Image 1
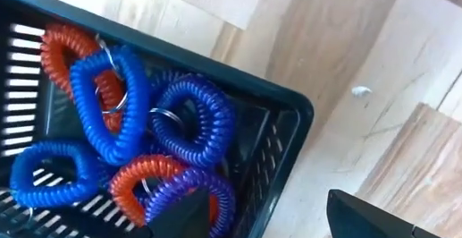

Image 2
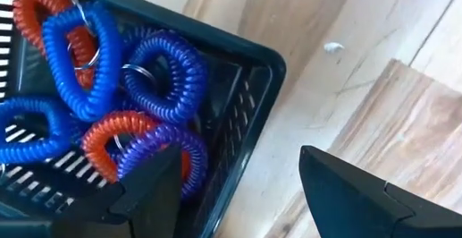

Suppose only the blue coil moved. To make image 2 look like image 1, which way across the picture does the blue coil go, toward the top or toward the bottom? toward the bottom
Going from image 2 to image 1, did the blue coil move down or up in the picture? down
